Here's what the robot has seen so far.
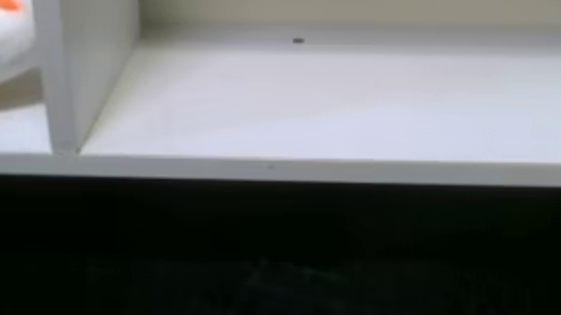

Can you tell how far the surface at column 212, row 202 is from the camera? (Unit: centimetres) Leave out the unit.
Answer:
42.4
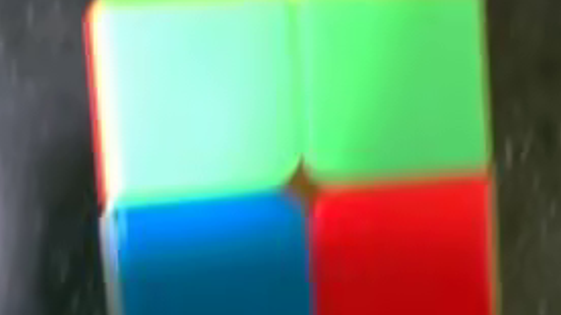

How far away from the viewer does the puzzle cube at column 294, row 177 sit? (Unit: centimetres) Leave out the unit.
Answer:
8.3
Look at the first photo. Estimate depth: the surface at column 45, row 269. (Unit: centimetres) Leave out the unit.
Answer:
37.4
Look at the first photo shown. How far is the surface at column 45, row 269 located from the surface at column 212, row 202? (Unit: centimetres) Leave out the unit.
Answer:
10.9
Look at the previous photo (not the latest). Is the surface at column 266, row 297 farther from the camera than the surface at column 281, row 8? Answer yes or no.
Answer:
no
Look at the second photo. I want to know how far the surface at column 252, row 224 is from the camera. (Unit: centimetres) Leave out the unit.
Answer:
8.3
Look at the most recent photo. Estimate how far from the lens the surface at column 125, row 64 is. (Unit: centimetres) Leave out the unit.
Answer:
7.9
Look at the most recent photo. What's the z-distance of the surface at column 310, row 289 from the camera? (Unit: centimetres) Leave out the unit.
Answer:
8.5
